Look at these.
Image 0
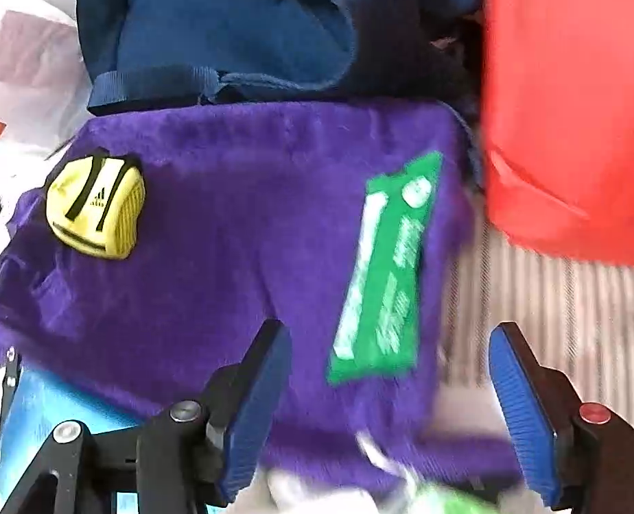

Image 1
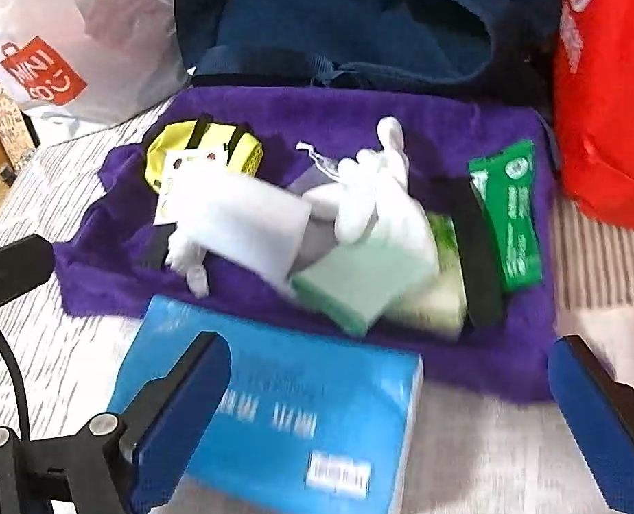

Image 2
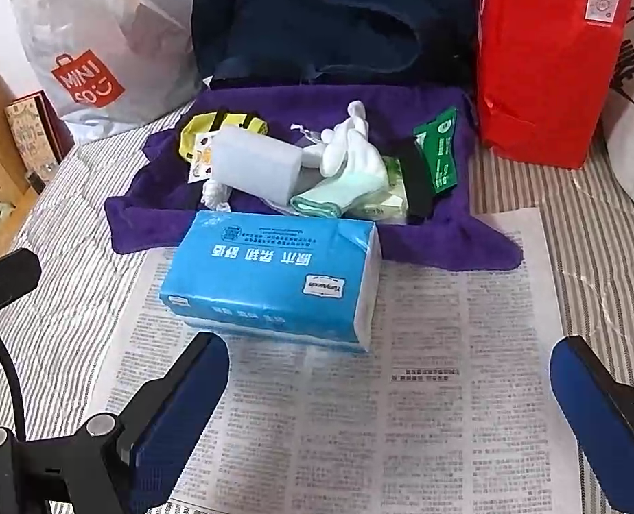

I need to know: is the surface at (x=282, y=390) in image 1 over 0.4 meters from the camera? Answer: no
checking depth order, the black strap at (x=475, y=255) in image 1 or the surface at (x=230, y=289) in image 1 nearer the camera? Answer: the black strap at (x=475, y=255) in image 1
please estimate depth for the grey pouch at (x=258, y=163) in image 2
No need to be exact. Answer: around 0.37 meters
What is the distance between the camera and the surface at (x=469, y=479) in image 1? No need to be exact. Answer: around 0.20 meters
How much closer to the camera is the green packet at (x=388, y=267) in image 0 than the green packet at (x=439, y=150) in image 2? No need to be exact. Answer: 0.18 meters
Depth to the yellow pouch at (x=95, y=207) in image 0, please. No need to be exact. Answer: around 0.30 meters
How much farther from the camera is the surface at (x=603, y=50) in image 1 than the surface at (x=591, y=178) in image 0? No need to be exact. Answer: 0.04 meters
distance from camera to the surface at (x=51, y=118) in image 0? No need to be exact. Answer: around 0.38 meters
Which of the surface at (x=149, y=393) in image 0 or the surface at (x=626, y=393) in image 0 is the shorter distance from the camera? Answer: the surface at (x=626, y=393) in image 0
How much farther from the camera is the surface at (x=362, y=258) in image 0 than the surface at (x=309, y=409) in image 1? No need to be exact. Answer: 0.05 meters
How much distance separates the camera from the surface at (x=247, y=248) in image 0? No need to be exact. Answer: around 0.26 meters
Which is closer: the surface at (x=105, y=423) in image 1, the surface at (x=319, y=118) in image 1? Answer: the surface at (x=105, y=423) in image 1
